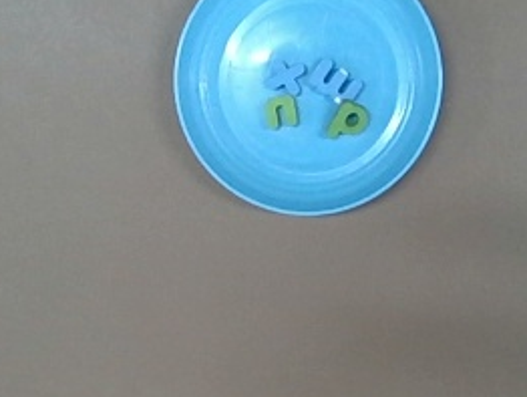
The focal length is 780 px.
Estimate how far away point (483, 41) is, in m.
0.597
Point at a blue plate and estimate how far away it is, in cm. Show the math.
Position in the image: (308, 55)
Edges: (176, 79), (441, 79)
Span in the image = 441 − 176 = 265 px
Real span ≈ 19.8 cm
Depth = focal length × real span ÷ span in the image = 780 × 19.8 ÷ 265 = 58.3 cm
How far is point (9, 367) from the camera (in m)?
0.648
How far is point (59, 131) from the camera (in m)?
0.614
